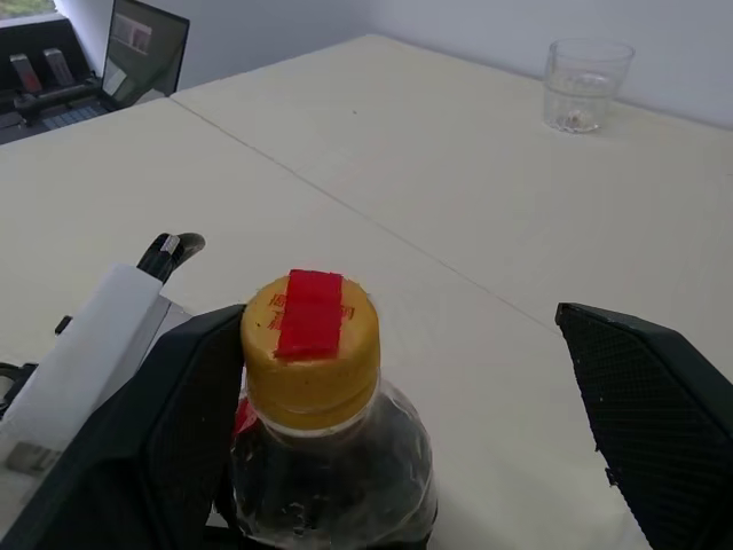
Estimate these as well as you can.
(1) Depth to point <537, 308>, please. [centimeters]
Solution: 31 centimeters
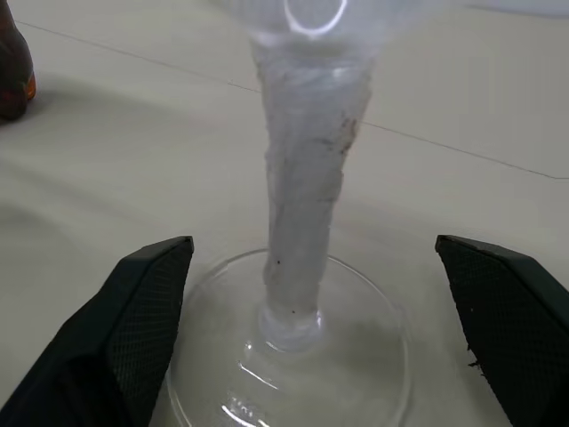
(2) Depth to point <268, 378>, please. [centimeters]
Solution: 10 centimeters
